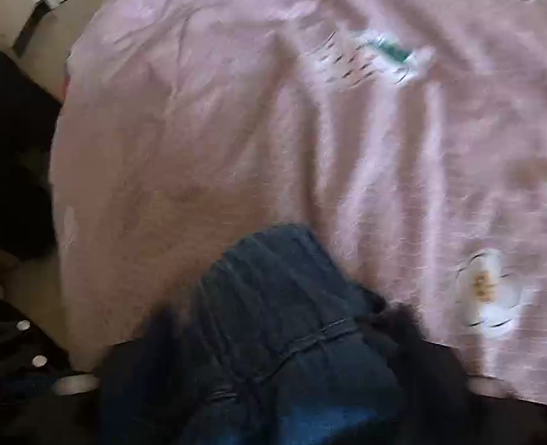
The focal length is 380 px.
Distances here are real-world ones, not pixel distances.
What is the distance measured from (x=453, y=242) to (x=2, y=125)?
0.98 meters

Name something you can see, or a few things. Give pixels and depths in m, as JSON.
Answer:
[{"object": "lilac-pink duvet", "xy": [402, 135], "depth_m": 0.163}, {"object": "pants", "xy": [280, 441], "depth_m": 0.072}]

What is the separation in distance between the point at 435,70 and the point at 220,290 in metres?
0.18

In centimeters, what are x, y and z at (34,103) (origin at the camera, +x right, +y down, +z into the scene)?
(-66.7, -33.0, 86.1)

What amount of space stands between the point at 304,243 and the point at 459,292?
0.07m

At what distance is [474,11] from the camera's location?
0.19 metres

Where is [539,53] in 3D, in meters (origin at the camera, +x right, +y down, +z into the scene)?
(0.155, -0.099, 0.164)

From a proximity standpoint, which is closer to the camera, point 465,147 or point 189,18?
point 465,147

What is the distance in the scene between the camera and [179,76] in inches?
8.04

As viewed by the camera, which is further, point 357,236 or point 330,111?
point 330,111

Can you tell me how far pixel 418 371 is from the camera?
0.08 meters

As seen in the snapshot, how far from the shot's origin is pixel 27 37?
1735 mm

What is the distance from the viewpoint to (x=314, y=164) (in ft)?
0.50

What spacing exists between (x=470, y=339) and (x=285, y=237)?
0.08m

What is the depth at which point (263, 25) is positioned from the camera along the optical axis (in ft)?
0.70

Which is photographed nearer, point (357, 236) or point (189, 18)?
point (357, 236)

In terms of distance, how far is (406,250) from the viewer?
0.14 m

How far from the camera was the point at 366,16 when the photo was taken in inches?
8.37
